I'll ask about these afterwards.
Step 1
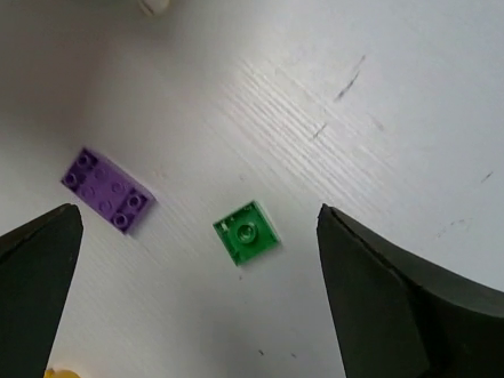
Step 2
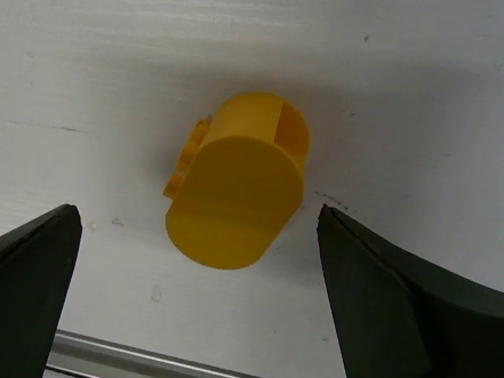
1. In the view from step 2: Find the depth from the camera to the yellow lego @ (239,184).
about 146 millimetres
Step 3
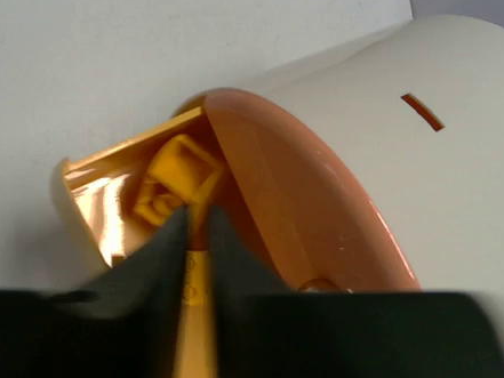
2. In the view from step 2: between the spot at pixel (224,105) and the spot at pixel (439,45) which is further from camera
the spot at pixel (224,105)
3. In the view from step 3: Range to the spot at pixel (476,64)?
about 233 millimetres
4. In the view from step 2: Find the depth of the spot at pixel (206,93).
about 163 millimetres
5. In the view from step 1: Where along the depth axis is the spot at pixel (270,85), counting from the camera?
about 314 millimetres
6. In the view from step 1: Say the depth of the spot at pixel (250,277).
about 314 millimetres
